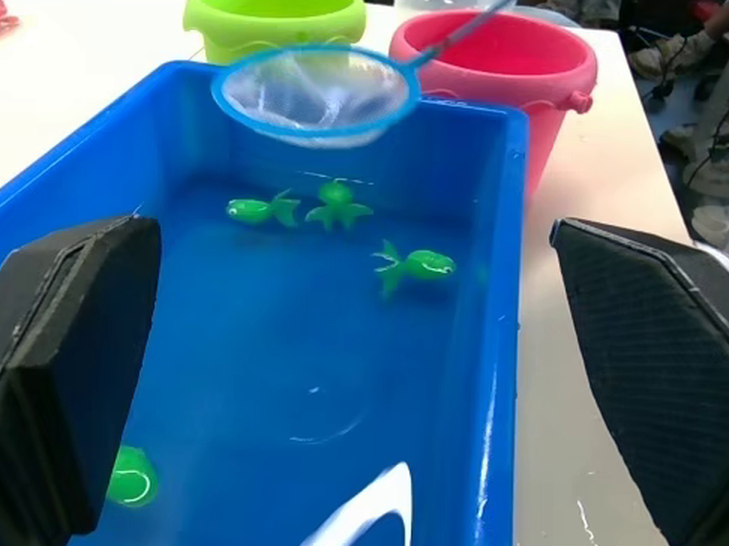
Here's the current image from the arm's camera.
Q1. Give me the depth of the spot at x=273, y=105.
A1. 24.9 cm

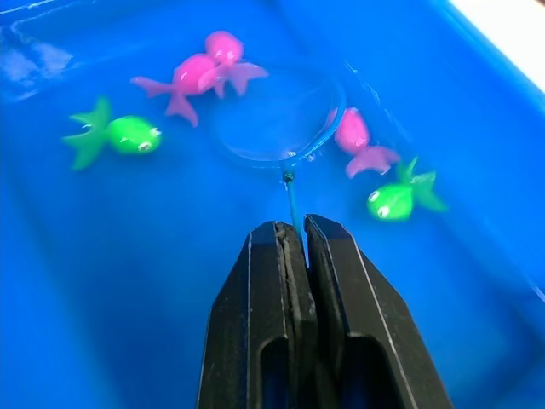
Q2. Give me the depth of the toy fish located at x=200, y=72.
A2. 15.5 cm

